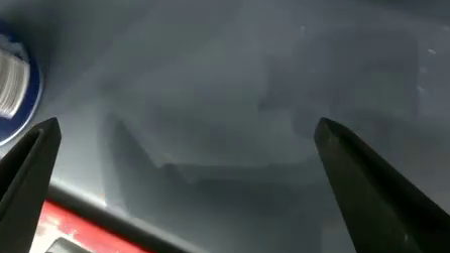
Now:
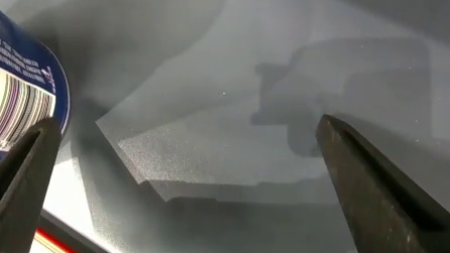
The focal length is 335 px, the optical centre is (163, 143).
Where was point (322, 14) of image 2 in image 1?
out of view
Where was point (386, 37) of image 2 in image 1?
out of view
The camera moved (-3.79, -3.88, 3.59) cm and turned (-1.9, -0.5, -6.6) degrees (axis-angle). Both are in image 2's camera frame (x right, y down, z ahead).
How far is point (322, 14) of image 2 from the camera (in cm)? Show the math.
In image 1: out of view, so can't triangulate
Depth by eye ≈ 13.3 cm
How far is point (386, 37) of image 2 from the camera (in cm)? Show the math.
In image 1: out of view, so can't triangulate
Depth by eye ≈ 12.9 cm
